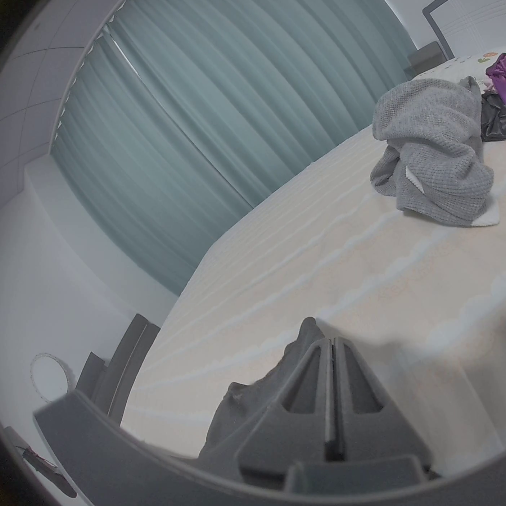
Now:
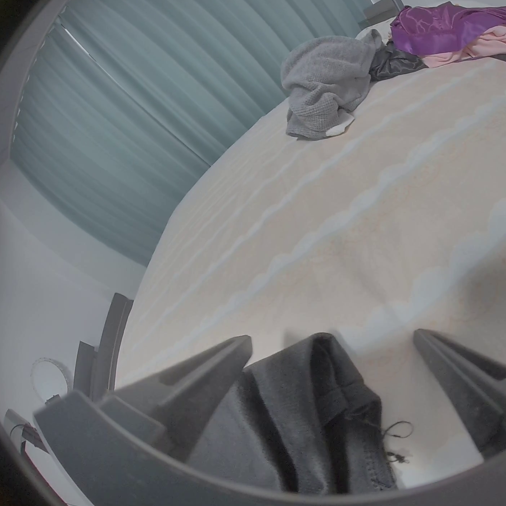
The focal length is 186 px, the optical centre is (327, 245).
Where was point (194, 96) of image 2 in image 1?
[242, 135]
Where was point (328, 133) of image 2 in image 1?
[474, 222]
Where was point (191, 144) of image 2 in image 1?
[235, 183]
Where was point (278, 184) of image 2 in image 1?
[407, 296]
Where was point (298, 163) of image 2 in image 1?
[435, 263]
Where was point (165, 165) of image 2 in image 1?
[207, 200]
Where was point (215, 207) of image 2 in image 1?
[274, 282]
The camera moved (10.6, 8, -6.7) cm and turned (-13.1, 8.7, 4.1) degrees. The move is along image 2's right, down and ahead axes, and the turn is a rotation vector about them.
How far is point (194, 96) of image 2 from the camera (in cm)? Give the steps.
Same point in image 1: (242, 135)
Lens distortion: too large to triangulate
Depth by eye: about 83.9 cm
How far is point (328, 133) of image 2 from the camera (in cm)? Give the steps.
Same point in image 1: (474, 222)
Lens distortion: too large to triangulate
Depth by eye: about 21.4 cm
